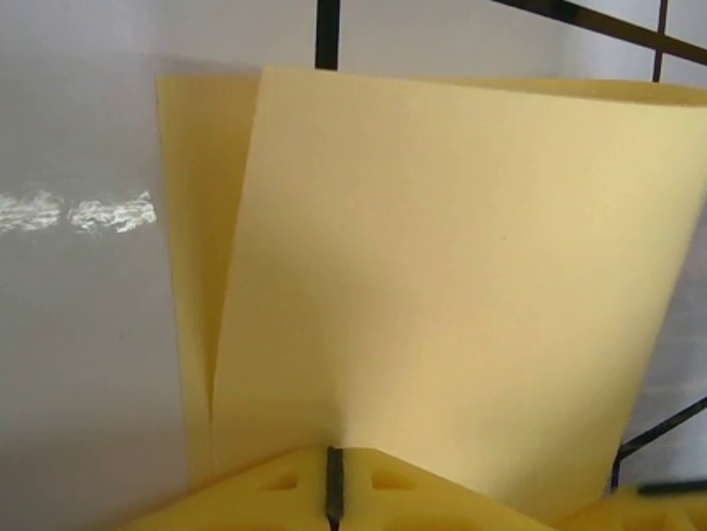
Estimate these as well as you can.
Give an estimate of the distance between the paper at (460, 289) and the point at (366, 507).
Answer:
0.038 m.
closer to camera: the paper at (460, 289) or the point at (300, 79)?
Answer:
The point at (300, 79).
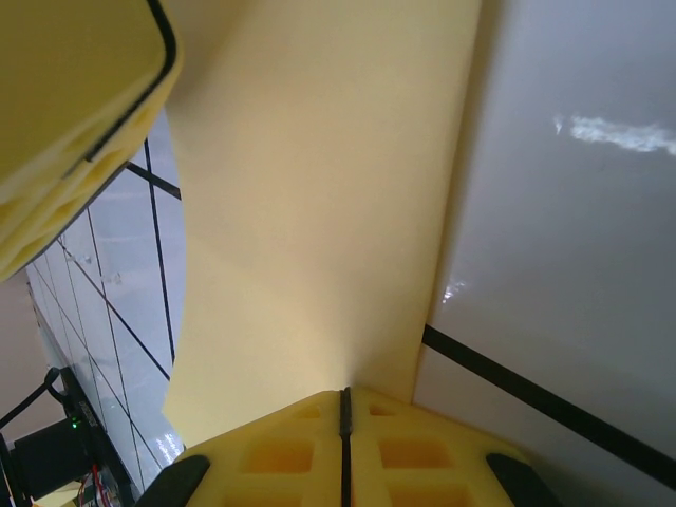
Give an estimate of the distance between the point at (343, 175) and the sheet at (316, 211).
Answer:
0.012 m.
closer to camera: the sheet at (316, 211) or the point at (109, 290)?
Answer:
The sheet at (316, 211).
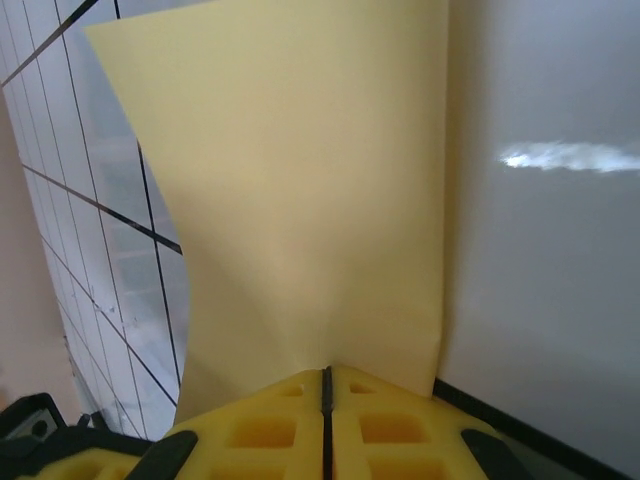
Give an estimate of the distance between the point at (17, 157) and the sheet at (311, 200).
Answer:
0.632 m.
closer to camera: the sheet at (311, 200) or the point at (17, 157)?
Answer:
The sheet at (311, 200).
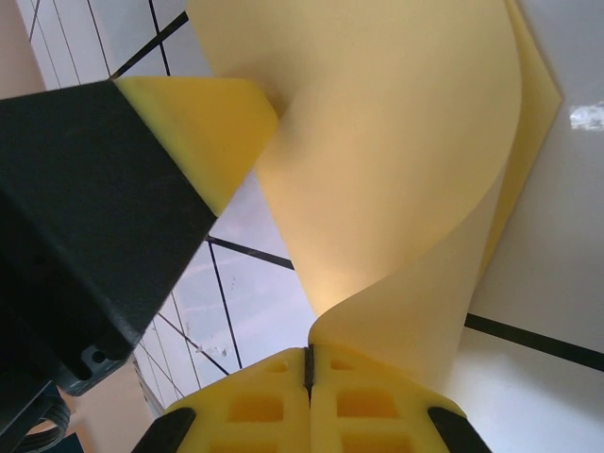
Give an estimate of the distance between the sheet at (396, 170) and the point at (13, 80).
Answer:
0.581 m.
closer to camera: the sheet at (396, 170) or the point at (383, 405)?
Answer:
The point at (383, 405).
